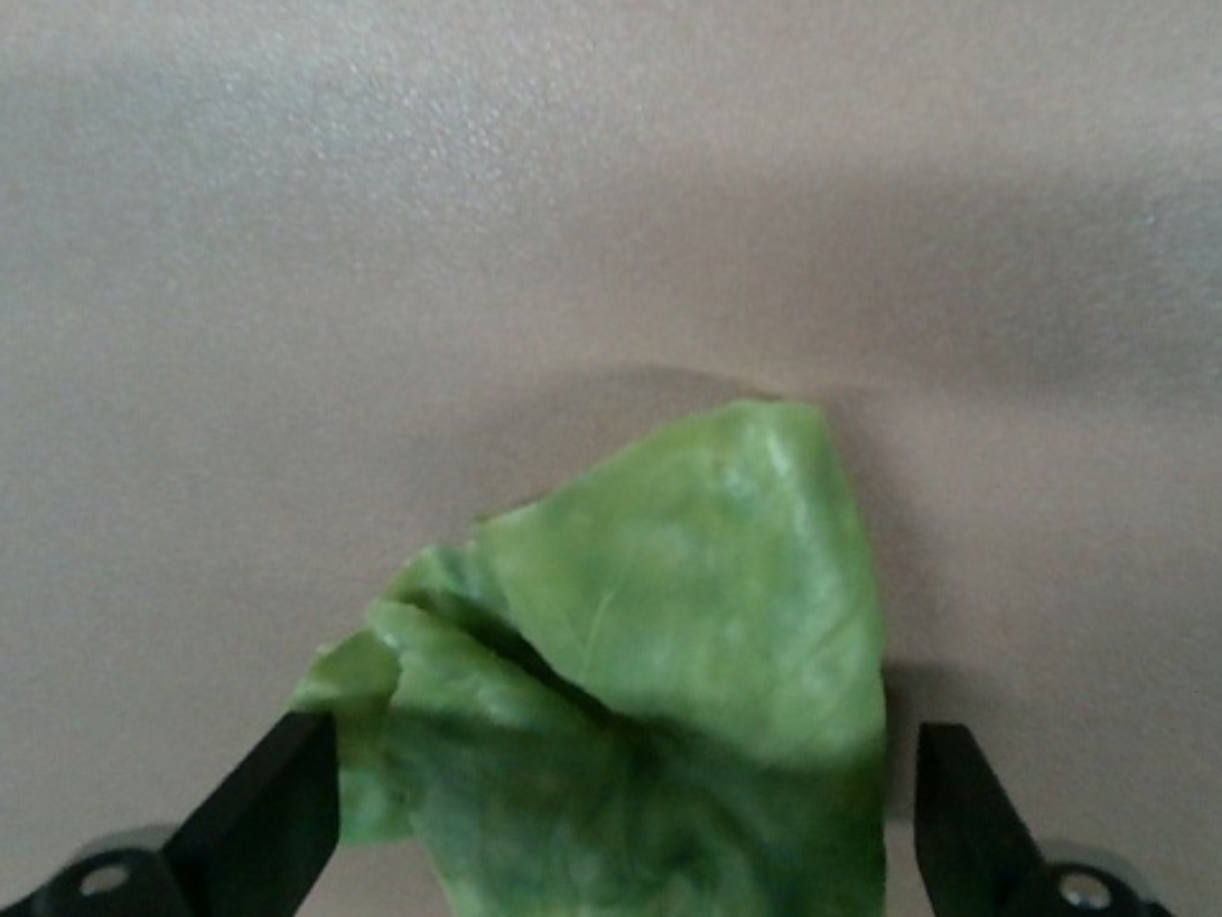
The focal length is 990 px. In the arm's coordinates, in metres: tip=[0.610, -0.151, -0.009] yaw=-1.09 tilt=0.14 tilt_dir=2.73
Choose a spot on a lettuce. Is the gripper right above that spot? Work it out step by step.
Lettuce: at (612, 701)
Spot straight below the gripper: (628, 768)
Gap right in the picture ≈ 0.003 m
Gap up in the picture ≈ 0.025 m
Picture right, in the arm's axes = (cos(yaw), sin(yaw)) = (cos(-1.09), sin(-1.09)) = (0.462, -0.887)
Picture up, in the arm's axes = (-sin(yaw), cos(yaw)) = (0.887, 0.462)
Move = gap right × picture right + gap up × picture up = 0.003 × (0.462, -0.887) + 0.025 × (0.887, 0.462) = (0.024, 0.009) m
New position = tip + move = (0.610, -0.151) + (0.024, 0.009) = (0.634, -0.142) m
Distance to move = √(0.024² + 0.009²) = 0.026 m
Lined up (within 0.02 m)? 0.026 ≥ 0.02, so no
